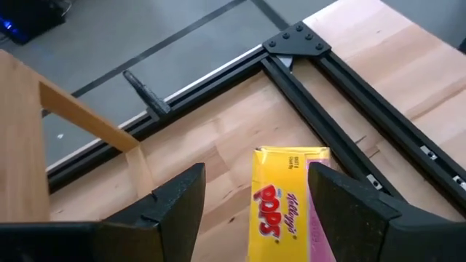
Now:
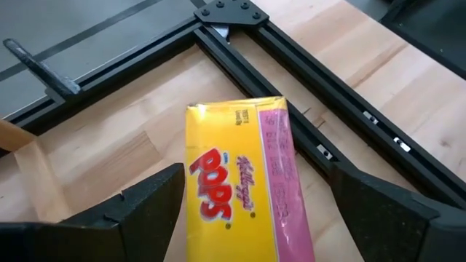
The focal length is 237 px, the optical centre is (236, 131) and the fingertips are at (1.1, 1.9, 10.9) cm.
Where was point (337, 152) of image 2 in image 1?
[387, 183]
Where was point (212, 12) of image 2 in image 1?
[279, 43]
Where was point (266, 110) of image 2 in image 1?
[313, 156]
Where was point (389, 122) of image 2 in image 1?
[450, 159]
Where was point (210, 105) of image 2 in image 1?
[271, 150]
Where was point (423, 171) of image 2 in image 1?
out of view
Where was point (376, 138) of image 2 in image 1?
[433, 174]
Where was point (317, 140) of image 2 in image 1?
[367, 169]
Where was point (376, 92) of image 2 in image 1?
[441, 125]
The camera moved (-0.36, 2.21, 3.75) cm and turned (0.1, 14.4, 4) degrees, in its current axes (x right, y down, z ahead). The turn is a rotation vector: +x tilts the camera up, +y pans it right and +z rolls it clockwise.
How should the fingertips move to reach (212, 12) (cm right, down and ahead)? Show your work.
Match in image 1: (279, 43)
Lens distortion: small
Without the rotation = (279, 43) rotated by (-0.1, -14.4, -4) degrees = (213, 44)
Disparity in y = 44 - 12 = 32 px
Pixels from centre = 44 - 131 = -87 px
Depth = (focal length · move down - pixels from centre · move ahead) / disparity = (237 · 2.21 - (-87) · 3.75) / 32 = (523.77 - (-326.25)) / 32 = 850.02 / 32 = 26.6 cm
Right of the camera = (x - centre x) · depth / focal length = (212 - 236) · 26.6 / 237 = -2.7 cm
Down from the camera = (y - centre y) · depth / focal length = (12 - 131) · 26.6 / 237 = -13.4 cm
From the fingertips = (right, down, depth) - fingertips = (-2.7, -13.4, 26.6) - (1.1, 1.9, 10.9) = (-3.8, -15.3, 15.7) cm
Between the fingers? no
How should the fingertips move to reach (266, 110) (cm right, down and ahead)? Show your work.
Match in image 1: (313, 156)
Lens distortion: small
Without the rotation = (313, 156) rotated by (-0.1, -14.4, -4) degrees = (252, 152)
Disparity in y = 152 - 110 = 42 px
Pixels from centre = 152 - 131 = 21 px
Depth = (focal length · move down - pixels from centre · move ahead) / disparity = (237 · 2.21 - 21 · 3.75) / 42 = (523.77 - 78.75) / 42 = 445.02 / 42 = 10.6 cm
Right of the camera = (x - centre x) · depth / focal length = (266 - 236) · 10.6 / 237 = 1.3 cm
Down from the camera = (y - centre y) · depth / focal length = (110 - 131) · 10.6 / 237 = -0.9 cm
From the fingertips = (right, down, depth) - fingertips = (1.3, -0.9, 10.6) - (1.1, 1.9, 10.9) = (0.2, -2.8, -0.3) cm
Between the fingers? no
